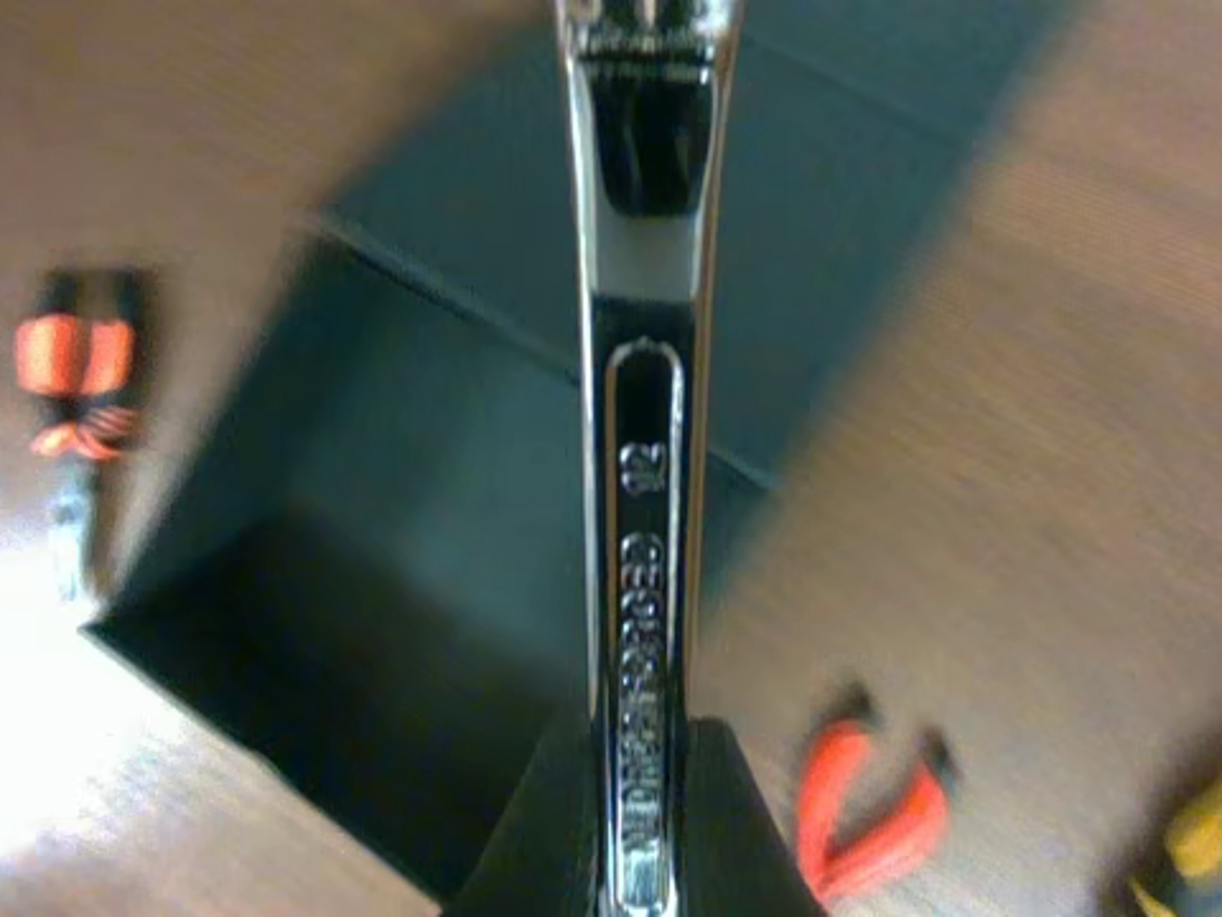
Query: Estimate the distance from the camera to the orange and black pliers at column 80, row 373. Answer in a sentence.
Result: I'd say 40.3 centimetres.
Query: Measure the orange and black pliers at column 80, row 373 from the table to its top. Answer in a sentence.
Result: It stands 1.7 centimetres high.
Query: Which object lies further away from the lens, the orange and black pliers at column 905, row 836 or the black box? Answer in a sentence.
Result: I'd go with the black box.
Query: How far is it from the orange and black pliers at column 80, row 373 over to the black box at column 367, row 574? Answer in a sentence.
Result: They're about 18.0 centimetres apart.
